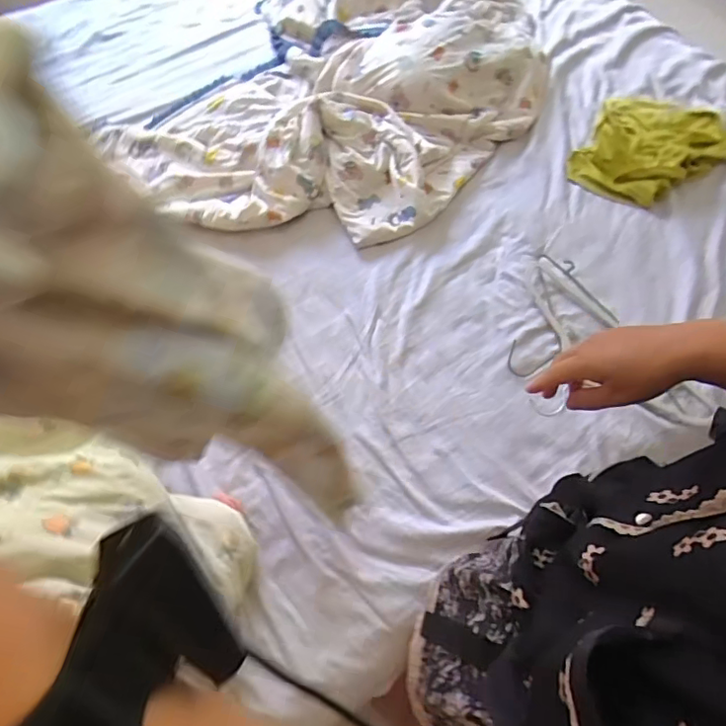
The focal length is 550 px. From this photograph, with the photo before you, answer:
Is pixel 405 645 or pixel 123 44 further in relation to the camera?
pixel 123 44

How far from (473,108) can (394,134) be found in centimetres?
17.4

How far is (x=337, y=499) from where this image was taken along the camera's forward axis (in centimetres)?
67.0

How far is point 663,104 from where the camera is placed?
109.1 centimetres

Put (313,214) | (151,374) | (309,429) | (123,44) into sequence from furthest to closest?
1. (123,44)
2. (313,214)
3. (309,429)
4. (151,374)

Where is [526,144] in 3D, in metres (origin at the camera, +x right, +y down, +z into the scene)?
(0.340, -0.452, 1.117)

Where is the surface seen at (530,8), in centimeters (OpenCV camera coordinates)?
(37.9, -80.0, 120.8)

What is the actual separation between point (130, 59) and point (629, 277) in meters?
1.269

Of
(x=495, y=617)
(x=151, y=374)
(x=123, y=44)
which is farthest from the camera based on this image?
(x=123, y=44)

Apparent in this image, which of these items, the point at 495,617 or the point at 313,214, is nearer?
the point at 495,617

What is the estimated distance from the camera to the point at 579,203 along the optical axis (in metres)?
1.042

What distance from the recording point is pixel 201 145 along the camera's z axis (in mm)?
1202

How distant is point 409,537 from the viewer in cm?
83.2

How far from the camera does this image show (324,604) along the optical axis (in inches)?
31.82

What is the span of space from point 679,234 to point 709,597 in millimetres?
919

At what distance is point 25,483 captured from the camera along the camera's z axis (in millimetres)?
715

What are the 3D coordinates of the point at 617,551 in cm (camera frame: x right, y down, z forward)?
(15.6, 11.5, 33.8)

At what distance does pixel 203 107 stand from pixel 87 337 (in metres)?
1.098

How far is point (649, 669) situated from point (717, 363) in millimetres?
269

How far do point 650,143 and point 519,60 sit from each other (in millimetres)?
318

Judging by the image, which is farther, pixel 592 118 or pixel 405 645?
pixel 592 118

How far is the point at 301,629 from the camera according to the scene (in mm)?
796

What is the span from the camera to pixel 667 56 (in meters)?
1.113
